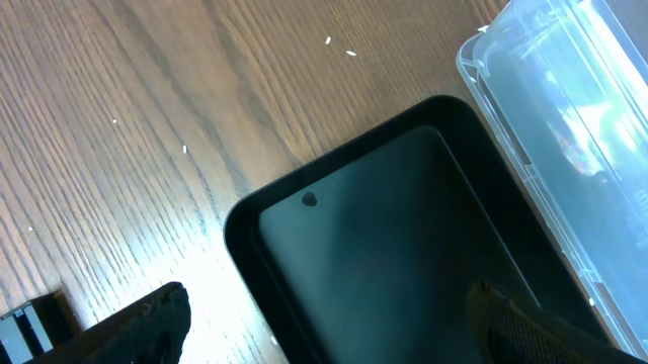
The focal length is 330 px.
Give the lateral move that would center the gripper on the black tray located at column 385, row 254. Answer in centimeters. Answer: 4.6 right
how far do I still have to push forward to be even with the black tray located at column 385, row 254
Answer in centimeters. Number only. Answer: 13.2
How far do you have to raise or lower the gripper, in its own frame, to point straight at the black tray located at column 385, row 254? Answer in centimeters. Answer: 8.8 down
